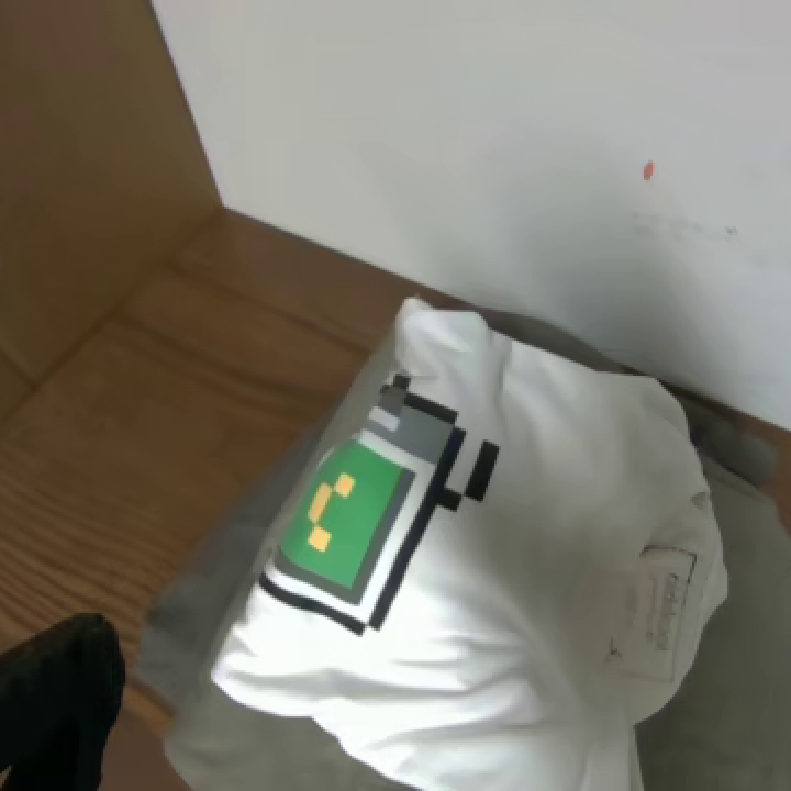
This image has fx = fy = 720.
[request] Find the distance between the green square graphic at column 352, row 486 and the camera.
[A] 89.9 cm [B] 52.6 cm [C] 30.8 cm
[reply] C
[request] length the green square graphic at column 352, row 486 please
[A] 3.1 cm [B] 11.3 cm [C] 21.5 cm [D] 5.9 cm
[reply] D
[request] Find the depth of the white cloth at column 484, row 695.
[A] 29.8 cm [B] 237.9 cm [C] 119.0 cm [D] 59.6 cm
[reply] A
